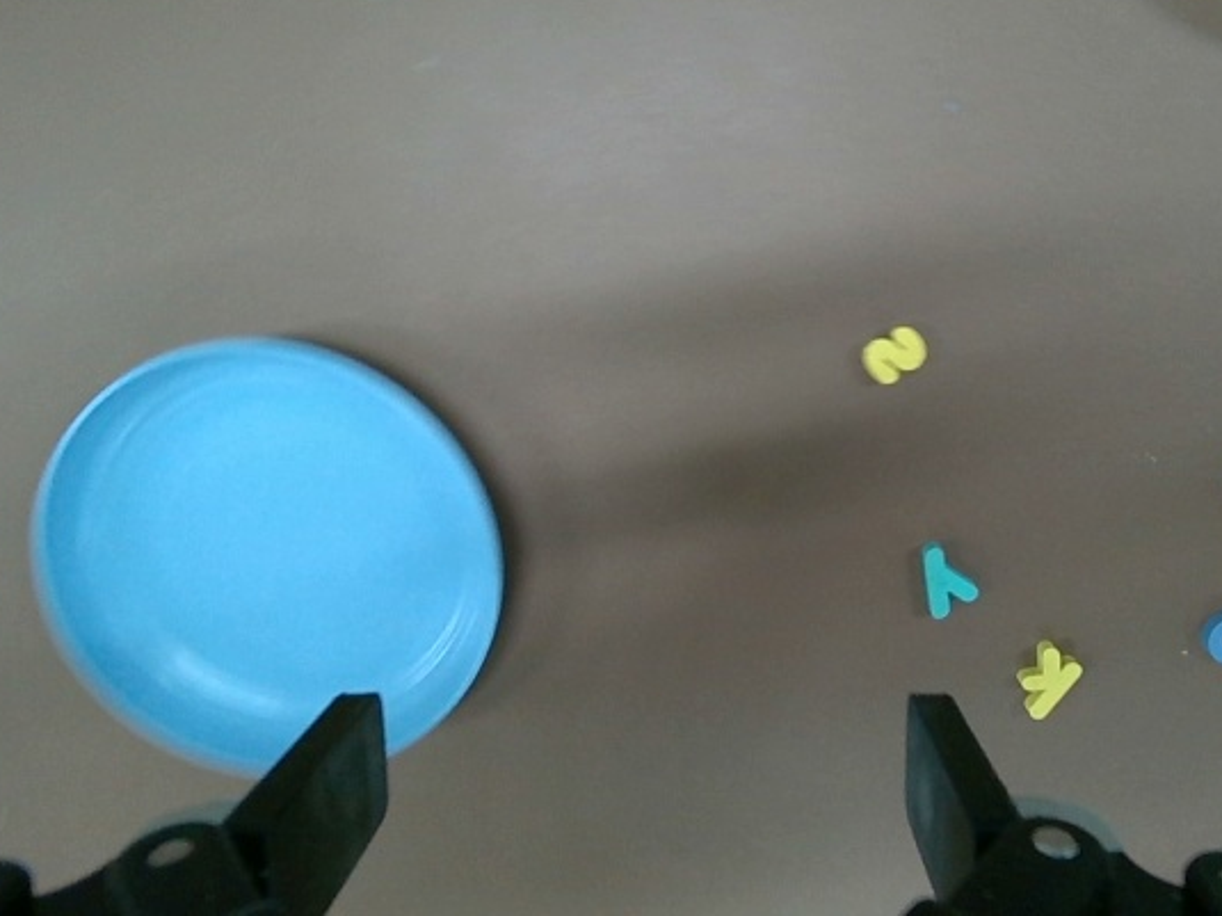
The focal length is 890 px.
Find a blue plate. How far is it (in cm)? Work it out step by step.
Location: (268, 537)
Edges: (37, 586), (495, 517)
Apparent span = sqrt((495 - 37)^2 + (586 - 517)^2) = 463 px
Physical span: about 19.6 cm
Depth = focal length * physical span / apparent span = 890 * 19.6 / 463 = 37.7 cm
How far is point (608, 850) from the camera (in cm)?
43.3
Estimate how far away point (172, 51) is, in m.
0.357
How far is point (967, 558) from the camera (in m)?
0.404
